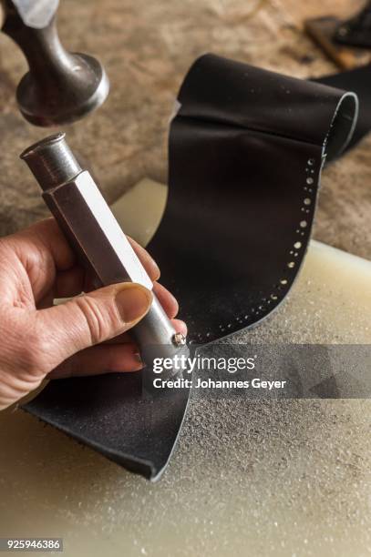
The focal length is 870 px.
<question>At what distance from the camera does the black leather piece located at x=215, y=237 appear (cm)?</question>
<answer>44.3 centimetres</answer>
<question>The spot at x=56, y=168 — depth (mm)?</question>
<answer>350 millimetres</answer>
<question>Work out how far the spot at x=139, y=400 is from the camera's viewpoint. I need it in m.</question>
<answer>0.373 metres</answer>
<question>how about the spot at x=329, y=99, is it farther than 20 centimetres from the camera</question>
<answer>yes</answer>
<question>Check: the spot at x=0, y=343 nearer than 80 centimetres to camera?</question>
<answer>yes</answer>
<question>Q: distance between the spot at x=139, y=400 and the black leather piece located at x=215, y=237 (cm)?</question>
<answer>10.7 centimetres</answer>
